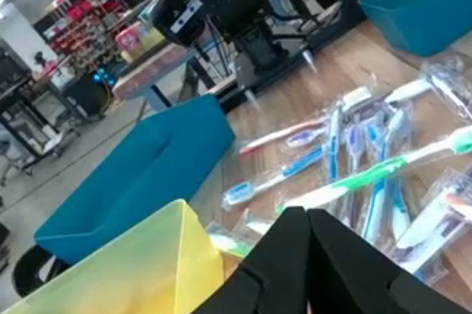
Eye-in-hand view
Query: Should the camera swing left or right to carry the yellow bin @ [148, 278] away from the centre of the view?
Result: right
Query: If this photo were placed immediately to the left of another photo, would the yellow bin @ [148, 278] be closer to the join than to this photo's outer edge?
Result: no
